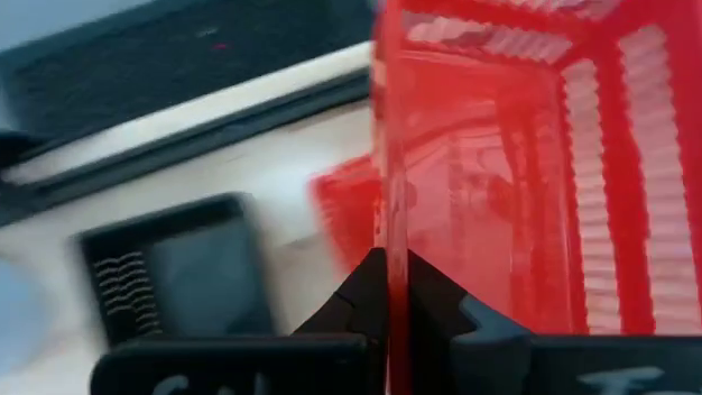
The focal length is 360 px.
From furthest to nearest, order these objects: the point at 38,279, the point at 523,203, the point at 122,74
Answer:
1. the point at 122,74
2. the point at 38,279
3. the point at 523,203

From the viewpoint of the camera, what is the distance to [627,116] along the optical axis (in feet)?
0.550

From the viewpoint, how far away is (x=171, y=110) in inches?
11.97

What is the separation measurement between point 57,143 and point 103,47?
0.359 metres

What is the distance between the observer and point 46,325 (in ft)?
0.955

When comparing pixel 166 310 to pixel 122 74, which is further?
pixel 122 74

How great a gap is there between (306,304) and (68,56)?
0.568 m

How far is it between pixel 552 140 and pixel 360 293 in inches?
6.26

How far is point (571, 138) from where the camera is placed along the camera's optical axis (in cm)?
18.7

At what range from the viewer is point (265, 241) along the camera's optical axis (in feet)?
1.011

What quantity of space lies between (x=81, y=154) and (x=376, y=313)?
1.070ft

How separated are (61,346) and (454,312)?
35.4 cm

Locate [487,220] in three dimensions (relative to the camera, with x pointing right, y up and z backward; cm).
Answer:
(6.4, -1.1, -17.1)

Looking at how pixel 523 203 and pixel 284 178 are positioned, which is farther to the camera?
pixel 284 178

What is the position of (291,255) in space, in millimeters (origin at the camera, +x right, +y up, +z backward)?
(-51, -49, -310)

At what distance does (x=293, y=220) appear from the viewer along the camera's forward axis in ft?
1.018

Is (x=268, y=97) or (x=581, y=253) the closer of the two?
(x=581, y=253)

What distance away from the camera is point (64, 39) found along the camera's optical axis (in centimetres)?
56.6

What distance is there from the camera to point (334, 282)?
312mm

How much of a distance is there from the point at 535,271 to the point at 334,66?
0.226m

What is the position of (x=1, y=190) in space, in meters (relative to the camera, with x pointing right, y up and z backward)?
(-0.266, 0.006, -0.276)

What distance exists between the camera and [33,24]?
563 mm

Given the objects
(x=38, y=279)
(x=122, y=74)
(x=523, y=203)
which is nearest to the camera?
(x=523, y=203)
